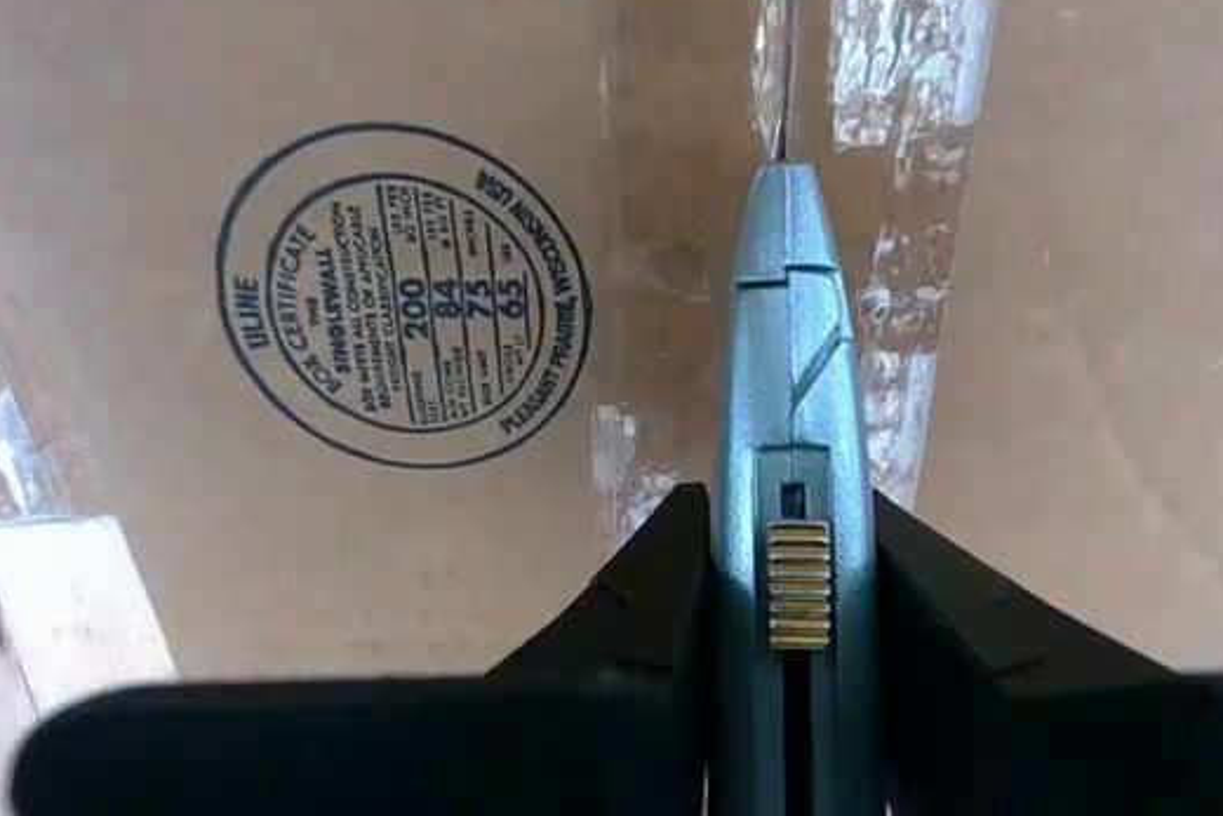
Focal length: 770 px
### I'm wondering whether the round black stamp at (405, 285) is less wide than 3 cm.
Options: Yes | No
No

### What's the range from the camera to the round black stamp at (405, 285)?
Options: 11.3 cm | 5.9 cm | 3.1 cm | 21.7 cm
11.3 cm

